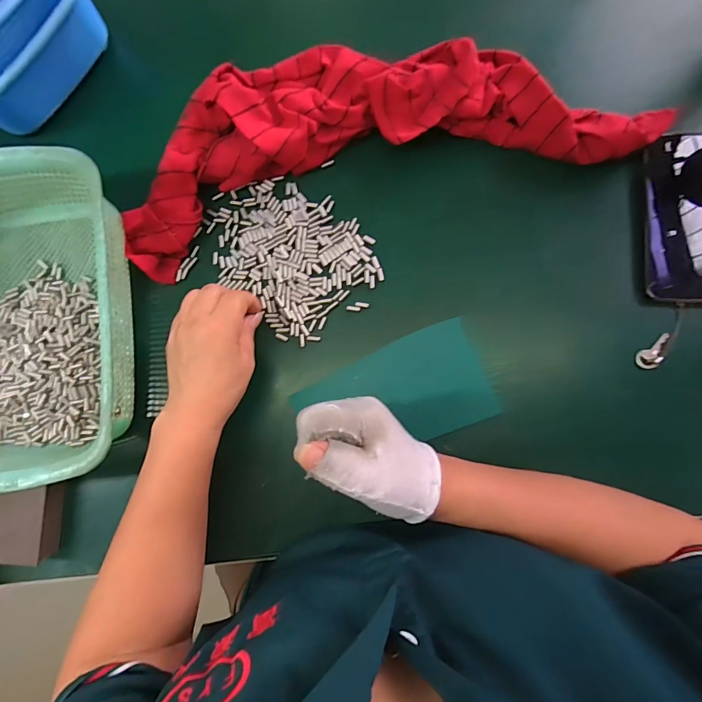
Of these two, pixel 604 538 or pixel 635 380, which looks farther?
pixel 635 380

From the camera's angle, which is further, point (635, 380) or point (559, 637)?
point (635, 380)

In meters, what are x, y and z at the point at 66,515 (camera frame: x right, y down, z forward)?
(-0.290, 0.168, 0.407)

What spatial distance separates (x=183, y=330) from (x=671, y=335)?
441mm

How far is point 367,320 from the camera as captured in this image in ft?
1.311

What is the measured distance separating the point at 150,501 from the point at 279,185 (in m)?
0.328

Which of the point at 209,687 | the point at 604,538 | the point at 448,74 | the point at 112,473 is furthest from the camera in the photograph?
the point at 112,473

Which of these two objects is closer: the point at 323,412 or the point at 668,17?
the point at 323,412

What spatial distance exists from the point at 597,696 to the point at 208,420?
0.973ft

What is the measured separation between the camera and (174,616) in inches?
12.84

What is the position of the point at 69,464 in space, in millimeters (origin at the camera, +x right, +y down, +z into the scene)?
(-238, 96, 337)

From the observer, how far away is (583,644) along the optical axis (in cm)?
20.8

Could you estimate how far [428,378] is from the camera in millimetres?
390

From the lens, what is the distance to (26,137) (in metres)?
0.465

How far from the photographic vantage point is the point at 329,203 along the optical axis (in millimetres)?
415

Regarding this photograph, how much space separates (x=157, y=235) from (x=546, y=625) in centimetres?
45.4

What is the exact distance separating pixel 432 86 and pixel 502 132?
0.081m

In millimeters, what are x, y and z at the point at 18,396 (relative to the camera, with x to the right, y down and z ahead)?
(-332, 45, 398)

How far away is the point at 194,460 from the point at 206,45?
620 millimetres

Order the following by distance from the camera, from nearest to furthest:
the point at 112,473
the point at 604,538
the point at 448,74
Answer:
1. the point at 604,538
2. the point at 448,74
3. the point at 112,473

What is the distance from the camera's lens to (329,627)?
21.6 cm

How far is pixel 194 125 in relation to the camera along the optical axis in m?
0.404

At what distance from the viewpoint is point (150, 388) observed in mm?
428
